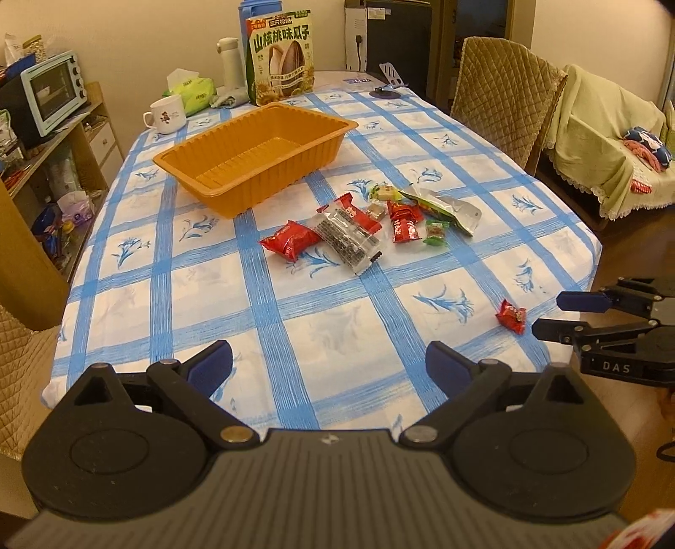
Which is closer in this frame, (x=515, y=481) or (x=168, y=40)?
(x=515, y=481)

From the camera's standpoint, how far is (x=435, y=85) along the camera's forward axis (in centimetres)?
253.1

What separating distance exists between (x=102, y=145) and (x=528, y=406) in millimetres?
1605

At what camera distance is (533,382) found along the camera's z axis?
75 millimetres

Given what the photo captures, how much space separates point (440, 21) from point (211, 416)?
10.453 feet

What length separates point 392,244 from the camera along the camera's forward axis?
14.49 inches

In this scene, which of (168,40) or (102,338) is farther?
(168,40)

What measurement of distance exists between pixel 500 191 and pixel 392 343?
0.338m

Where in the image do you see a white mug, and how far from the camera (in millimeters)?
[166,113], 620 millimeters

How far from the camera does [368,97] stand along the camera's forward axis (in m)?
0.748

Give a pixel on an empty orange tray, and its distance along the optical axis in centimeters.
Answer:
(253, 158), 52.5 centimeters

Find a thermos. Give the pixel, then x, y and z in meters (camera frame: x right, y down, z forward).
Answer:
(230,63), at (-0.308, -0.631, 0.794)

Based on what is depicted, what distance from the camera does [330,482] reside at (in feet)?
0.153

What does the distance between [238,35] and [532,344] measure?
60.15 inches

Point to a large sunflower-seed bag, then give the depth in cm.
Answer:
(280, 63), 67.4 cm

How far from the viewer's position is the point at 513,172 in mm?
490

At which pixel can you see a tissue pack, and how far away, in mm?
(190,91), 708 mm

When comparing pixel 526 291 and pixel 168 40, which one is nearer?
pixel 526 291

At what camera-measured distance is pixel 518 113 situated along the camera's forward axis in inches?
31.85

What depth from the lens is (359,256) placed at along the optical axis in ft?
1.087

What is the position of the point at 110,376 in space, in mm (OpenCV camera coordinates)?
(-64, 32, 72)

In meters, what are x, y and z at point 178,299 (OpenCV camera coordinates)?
(-0.167, 0.036, 0.320)
